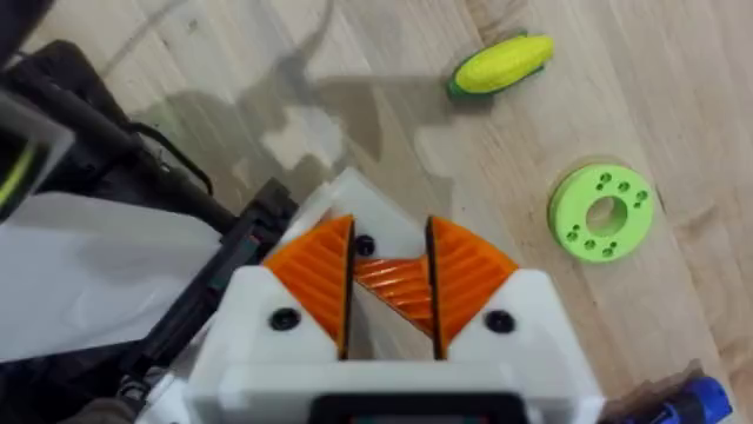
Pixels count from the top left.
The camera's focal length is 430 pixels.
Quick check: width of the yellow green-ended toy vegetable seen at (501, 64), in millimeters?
36 mm
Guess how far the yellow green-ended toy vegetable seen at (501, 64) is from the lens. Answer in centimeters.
33.1 cm
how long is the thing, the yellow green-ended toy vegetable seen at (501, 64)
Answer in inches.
3.6 in
